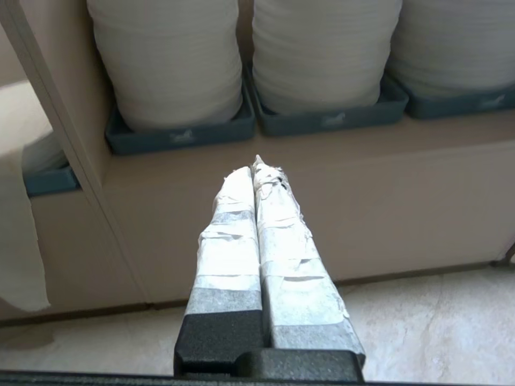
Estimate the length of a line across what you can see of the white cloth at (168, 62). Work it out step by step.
Actual size: about 21.9 cm
Endpoints: (105, 66), (239, 58)
Size in the image = sqrt((239 - 105)^2 + (66 - 58)^2) = 134 px
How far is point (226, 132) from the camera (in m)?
0.590
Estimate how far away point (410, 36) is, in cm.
57.8
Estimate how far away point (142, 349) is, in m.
0.755
